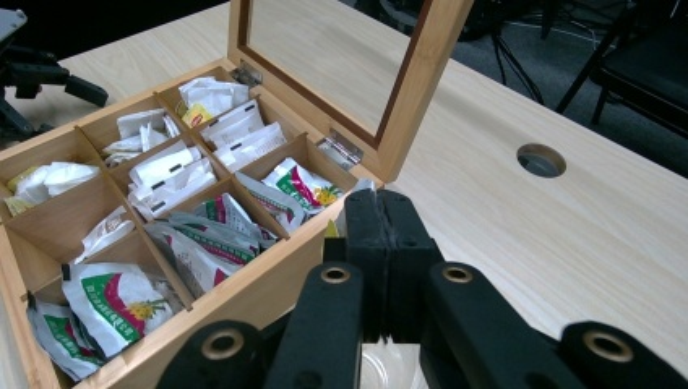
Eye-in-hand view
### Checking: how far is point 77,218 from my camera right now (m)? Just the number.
0.270

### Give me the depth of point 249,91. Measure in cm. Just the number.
32.9

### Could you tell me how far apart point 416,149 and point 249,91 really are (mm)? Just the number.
181

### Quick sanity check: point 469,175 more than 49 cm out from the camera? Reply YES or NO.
NO.

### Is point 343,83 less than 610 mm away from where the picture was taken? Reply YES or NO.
YES.

